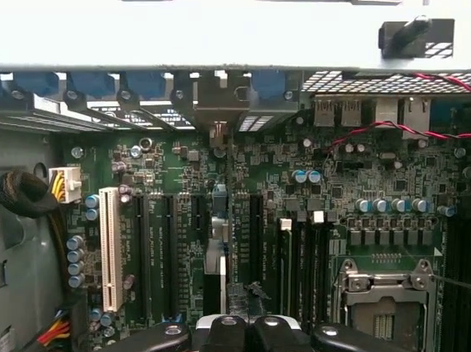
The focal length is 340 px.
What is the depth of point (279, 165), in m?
0.239
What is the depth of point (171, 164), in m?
0.239
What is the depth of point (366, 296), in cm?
24.2
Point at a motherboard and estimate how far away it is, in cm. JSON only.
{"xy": [329, 229], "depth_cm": 23.6}
